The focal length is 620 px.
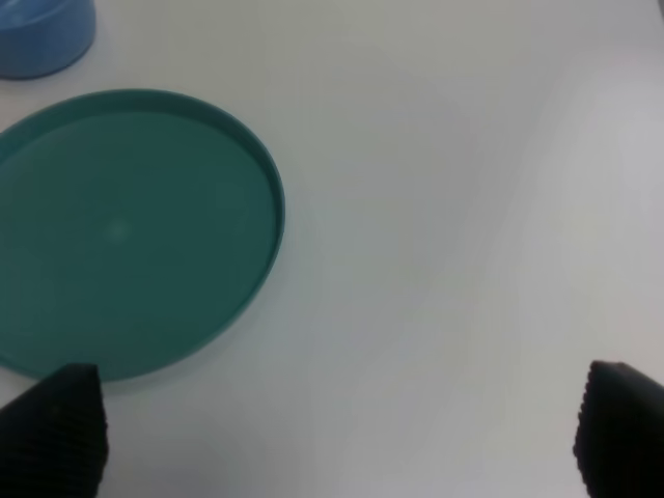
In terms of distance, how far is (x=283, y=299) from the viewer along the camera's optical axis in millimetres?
400

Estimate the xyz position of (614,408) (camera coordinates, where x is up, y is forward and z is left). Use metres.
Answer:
(-0.025, 0.103, -0.046)

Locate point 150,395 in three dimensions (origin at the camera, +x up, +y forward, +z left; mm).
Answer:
(-83, 365, 104)

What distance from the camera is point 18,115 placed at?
478mm

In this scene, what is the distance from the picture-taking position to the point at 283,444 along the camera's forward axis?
352 mm

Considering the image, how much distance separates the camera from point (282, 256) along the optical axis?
0.416 m

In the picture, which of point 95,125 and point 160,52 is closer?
point 95,125

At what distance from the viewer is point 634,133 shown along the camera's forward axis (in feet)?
1.574

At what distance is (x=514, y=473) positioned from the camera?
0.346m

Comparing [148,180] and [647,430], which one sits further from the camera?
[148,180]

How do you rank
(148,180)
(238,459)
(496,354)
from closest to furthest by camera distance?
(238,459) → (496,354) → (148,180)

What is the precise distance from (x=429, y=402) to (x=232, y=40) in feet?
1.110

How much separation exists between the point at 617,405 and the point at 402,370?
27.8 centimetres

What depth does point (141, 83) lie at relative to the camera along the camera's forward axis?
498 mm

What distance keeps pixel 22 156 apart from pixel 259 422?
0.261m

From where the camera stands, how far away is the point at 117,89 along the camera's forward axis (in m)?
0.494

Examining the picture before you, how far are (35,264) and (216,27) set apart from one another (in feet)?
0.830

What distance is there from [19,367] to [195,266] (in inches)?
4.60

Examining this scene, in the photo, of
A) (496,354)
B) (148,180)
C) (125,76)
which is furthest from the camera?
(125,76)

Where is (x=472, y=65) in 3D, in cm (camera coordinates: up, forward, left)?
(15.3, 51.5, -11.7)

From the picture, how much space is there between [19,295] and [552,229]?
352mm

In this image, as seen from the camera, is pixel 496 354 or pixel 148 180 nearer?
pixel 496 354

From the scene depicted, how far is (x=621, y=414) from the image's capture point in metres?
0.100
